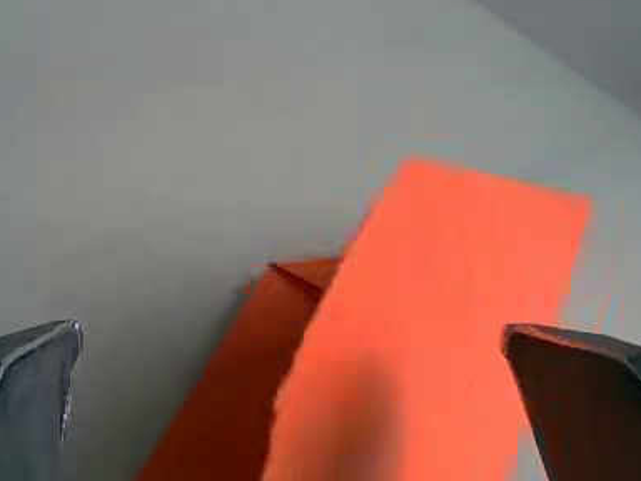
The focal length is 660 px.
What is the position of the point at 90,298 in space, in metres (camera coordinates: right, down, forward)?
(-0.061, 0.015, 0.169)

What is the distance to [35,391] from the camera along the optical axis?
3.12 inches

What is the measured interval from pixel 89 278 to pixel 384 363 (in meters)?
0.096

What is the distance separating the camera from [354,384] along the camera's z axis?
4.20 inches

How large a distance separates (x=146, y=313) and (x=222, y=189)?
49 mm

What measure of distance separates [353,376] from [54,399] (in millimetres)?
47

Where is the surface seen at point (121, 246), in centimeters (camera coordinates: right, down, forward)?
(-5.6, 0.2, 18.0)

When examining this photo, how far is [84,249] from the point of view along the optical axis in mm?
178

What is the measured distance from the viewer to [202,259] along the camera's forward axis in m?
0.179

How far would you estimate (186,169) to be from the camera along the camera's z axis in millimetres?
202

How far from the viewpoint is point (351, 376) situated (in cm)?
10.7

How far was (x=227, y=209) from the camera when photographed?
19.2 cm

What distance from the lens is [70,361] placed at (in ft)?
0.317

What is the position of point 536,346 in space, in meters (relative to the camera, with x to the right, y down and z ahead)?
(0.031, 0.016, 0.099)

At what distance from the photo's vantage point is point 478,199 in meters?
0.147
